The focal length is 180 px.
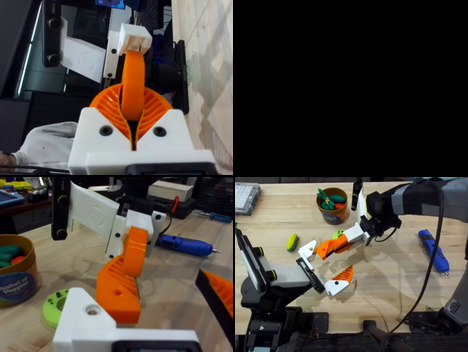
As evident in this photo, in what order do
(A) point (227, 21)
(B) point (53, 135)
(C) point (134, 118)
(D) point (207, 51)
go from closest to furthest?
(C) point (134, 118), (A) point (227, 21), (D) point (207, 51), (B) point (53, 135)

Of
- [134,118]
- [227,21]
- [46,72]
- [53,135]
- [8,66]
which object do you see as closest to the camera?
[134,118]

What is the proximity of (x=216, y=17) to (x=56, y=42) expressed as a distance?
11.65 inches

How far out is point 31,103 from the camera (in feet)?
5.622

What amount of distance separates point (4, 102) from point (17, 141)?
44.8 cm

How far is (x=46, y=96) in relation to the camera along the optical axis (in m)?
1.753

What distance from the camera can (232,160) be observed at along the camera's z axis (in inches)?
9.40

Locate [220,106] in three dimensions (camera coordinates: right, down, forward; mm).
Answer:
(168, 31, 277)

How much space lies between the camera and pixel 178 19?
0.504 m

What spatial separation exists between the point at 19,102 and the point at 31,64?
1.542m

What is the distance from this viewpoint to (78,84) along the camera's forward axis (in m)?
3.367

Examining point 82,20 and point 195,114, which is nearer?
point 195,114

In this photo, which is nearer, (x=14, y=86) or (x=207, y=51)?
(x=207, y=51)

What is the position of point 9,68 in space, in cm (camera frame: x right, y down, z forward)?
(-129.7, -23.4, 224.6)

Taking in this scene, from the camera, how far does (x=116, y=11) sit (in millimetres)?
2576

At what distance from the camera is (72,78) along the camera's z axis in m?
3.376

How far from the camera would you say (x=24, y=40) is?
256.4 cm

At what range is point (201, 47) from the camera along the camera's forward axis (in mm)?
357

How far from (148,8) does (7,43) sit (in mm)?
2118

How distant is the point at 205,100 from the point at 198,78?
0.184 feet

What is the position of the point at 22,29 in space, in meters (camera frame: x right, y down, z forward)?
(-1.252, -0.768, 2.441)

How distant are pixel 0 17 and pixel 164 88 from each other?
107.40 inches
